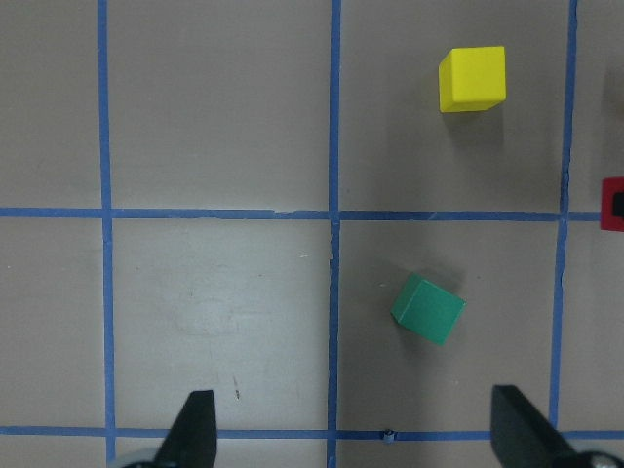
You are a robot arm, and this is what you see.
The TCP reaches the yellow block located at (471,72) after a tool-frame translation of thirteen centimetres to the right, eighteen centimetres up and twenty-eight centimetres forward.
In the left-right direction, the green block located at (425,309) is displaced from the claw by nine centimetres to the right.
